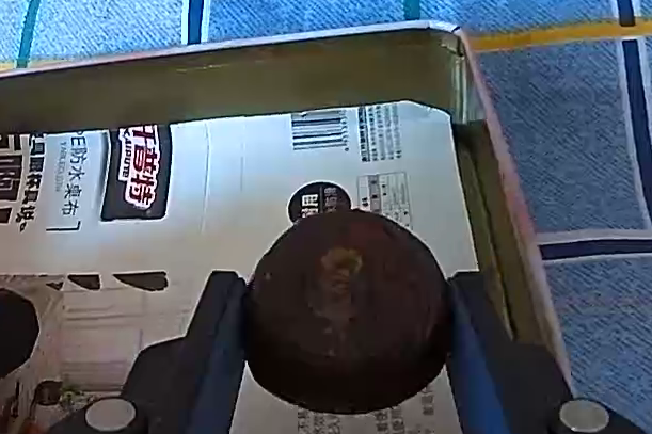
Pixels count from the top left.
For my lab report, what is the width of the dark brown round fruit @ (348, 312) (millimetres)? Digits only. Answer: 35
